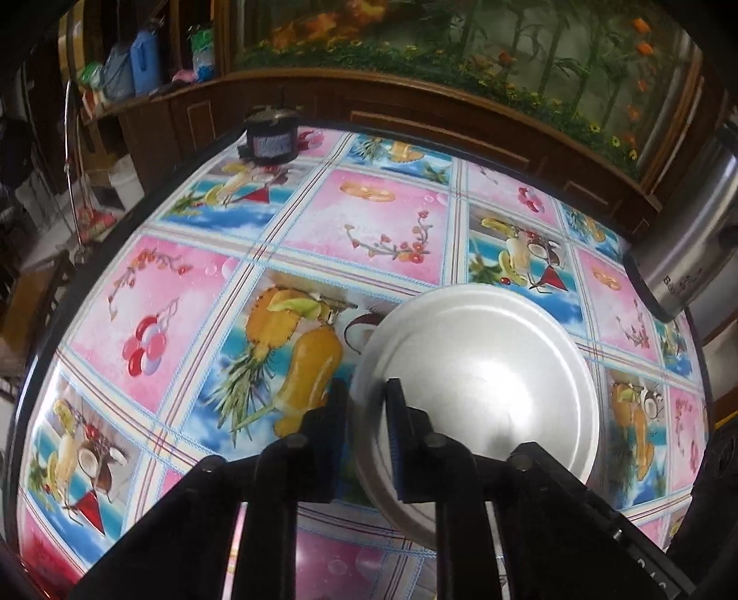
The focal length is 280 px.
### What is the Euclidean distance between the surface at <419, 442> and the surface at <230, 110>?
About 129.1cm

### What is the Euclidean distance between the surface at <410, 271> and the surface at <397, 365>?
About 9.1cm

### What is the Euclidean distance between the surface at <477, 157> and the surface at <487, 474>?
About 38.4cm

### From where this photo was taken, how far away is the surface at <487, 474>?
About 6.6cm

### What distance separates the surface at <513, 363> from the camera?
About 14.5cm

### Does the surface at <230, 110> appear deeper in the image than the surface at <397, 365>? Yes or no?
Yes

